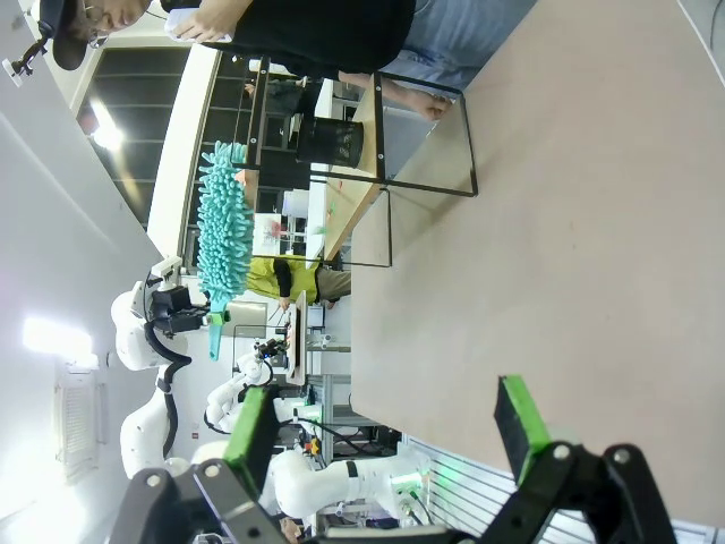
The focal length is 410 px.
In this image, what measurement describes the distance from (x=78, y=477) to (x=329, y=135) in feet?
10.548

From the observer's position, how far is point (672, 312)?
0.867 feet

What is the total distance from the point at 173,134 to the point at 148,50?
1.484 m

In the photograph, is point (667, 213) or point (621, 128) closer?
point (667, 213)

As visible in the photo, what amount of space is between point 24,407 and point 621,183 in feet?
9.300

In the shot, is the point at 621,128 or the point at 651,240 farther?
the point at 621,128

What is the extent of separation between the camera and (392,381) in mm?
908

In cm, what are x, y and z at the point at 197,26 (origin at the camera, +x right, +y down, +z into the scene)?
(-30.5, -46.6, 60.3)

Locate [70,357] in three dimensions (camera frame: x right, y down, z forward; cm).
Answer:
(-219.0, 58.1, 245.0)

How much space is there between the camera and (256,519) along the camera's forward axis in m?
0.079

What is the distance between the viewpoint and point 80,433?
2481 mm

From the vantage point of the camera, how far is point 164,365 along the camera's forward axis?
0.822m

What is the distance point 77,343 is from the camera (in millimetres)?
2591

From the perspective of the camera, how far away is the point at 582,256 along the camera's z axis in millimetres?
377

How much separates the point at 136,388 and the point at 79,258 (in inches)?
71.89

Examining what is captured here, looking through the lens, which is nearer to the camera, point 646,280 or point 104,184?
point 646,280

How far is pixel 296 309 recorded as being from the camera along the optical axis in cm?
254.7

